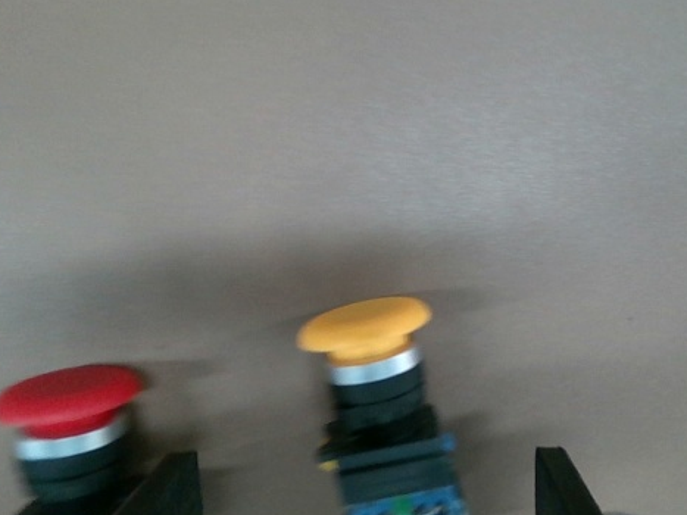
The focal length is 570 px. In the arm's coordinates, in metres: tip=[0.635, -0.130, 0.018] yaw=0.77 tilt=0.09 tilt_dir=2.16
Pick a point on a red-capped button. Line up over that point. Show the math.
Red-capped button: pixel (63, 403)
Spot straight below the gripper: (368, 451)
Error right in the image ≈ -0.091 m
Error up in the image ≈ 0.016 m
Image right, in the arm's axes = (cos(yaw), sin(yaw)) = (cos(0.77), sin(0.77)) = (0.718, 0.696)
Image up, in the arm's axes = (-sin(yaw), cos(yaw)) = (-0.696, 0.718)
Move = error right × image right + error up × image up = -0.091 × (0.718, 0.696) + 0.016 × (-0.696, 0.718) = (-0.076, -0.052) m
Goal = tip + move = (0.635, -0.130) + (-0.076, -0.052) = (0.559, -0.182) m
Length of the move = √((-0.076)² + (-0.052)²) = 0.092 m
Lined up already (within 0.02 m)? 0.092 ≥ 0.02, so no
